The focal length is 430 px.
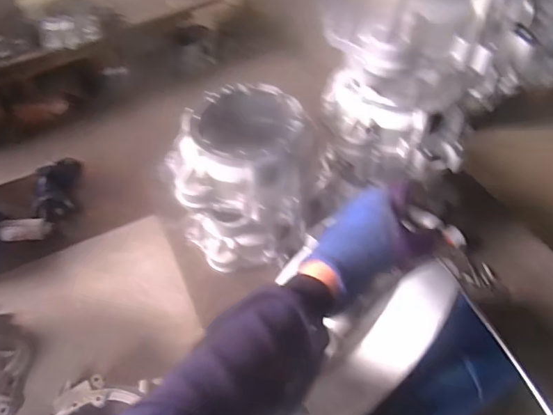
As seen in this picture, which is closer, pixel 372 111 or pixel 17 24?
pixel 372 111

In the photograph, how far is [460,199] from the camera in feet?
4.044

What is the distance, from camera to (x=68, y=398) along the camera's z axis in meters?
0.832

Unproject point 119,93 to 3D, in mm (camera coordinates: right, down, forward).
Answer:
(-850, -611, 2257)

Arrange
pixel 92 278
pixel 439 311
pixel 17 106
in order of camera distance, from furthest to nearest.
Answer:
pixel 17 106
pixel 92 278
pixel 439 311

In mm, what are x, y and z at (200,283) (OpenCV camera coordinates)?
(-186, 180, 1033)

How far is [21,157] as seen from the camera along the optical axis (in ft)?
7.124

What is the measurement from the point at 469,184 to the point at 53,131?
1.988 metres

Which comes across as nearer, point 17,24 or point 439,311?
point 439,311

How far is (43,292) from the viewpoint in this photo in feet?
3.656

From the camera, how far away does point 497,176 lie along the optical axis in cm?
241.1

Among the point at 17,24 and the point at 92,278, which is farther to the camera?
the point at 17,24

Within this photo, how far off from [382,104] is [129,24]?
1601mm

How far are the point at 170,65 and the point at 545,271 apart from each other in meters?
1.934

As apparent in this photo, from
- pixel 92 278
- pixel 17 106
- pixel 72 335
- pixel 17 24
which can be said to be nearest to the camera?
pixel 72 335

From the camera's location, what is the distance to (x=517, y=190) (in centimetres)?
232.9

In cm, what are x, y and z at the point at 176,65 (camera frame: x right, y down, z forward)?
(-55.2, -76.9, 231.0)

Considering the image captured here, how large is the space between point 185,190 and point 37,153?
1739 millimetres

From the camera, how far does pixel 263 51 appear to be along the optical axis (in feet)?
7.172

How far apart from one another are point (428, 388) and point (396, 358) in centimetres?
19.9

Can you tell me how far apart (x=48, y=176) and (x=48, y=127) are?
3.576 feet

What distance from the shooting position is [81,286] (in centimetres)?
109.2

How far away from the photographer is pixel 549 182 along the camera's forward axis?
2.202 meters
